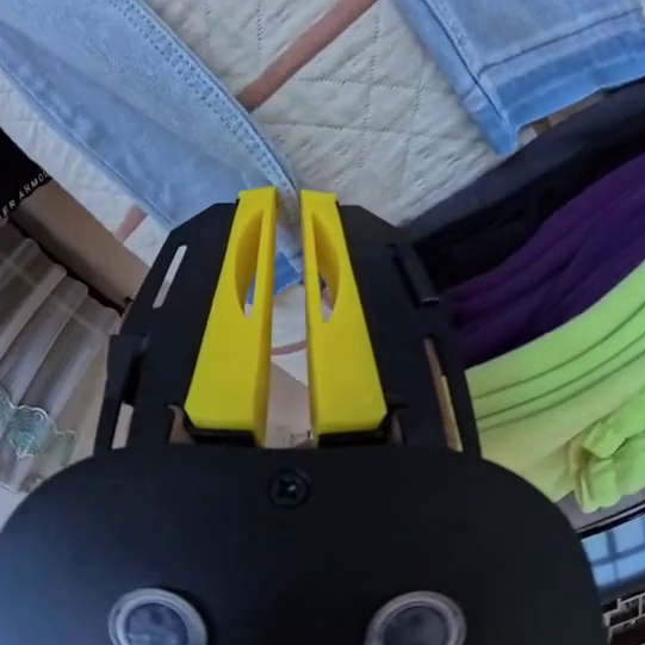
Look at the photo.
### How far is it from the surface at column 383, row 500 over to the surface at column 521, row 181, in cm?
23.0 cm

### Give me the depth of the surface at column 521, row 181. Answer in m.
0.198 m

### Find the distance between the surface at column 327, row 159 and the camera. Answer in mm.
221 mm

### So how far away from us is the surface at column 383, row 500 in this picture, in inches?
2.1 in

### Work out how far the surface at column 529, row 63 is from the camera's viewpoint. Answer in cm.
14.9 cm

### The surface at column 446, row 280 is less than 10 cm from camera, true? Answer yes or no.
no

